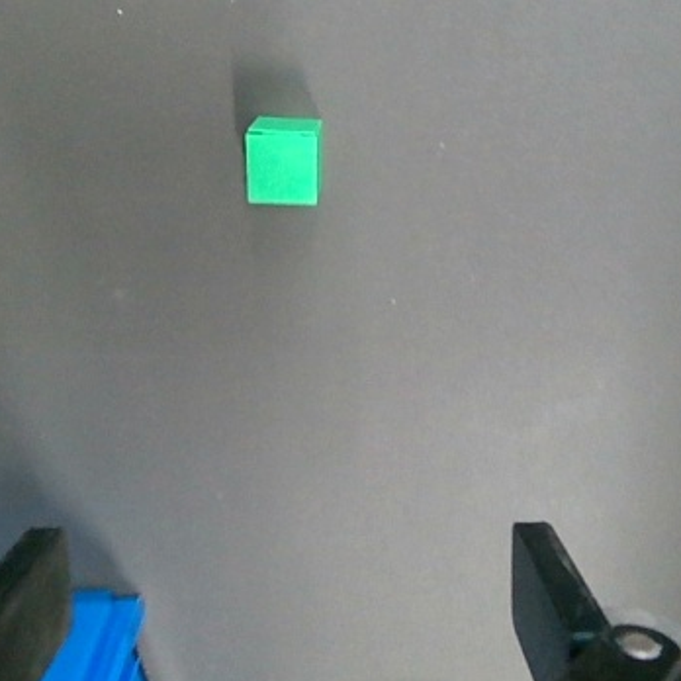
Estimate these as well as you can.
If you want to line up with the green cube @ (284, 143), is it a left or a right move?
left
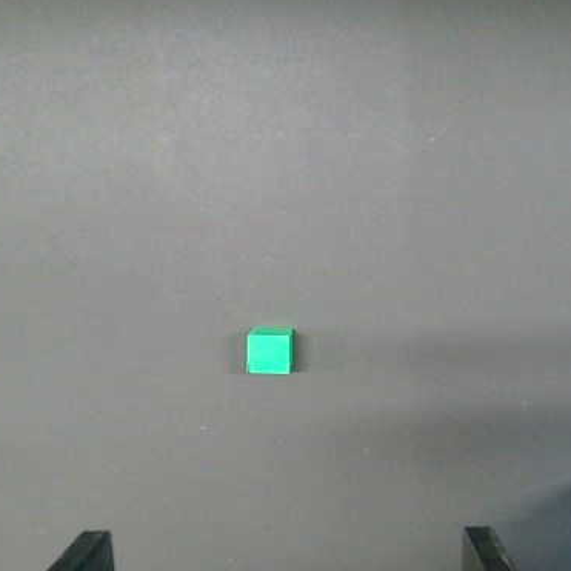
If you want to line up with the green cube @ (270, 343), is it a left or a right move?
left
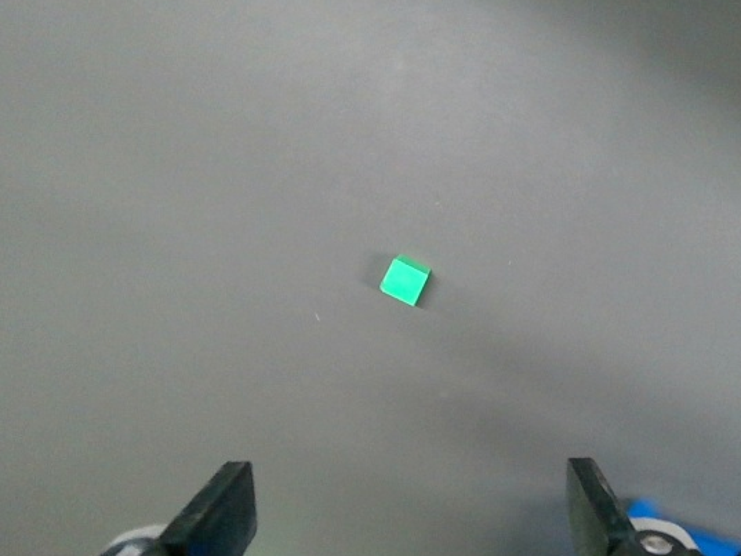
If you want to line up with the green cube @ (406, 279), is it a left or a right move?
left
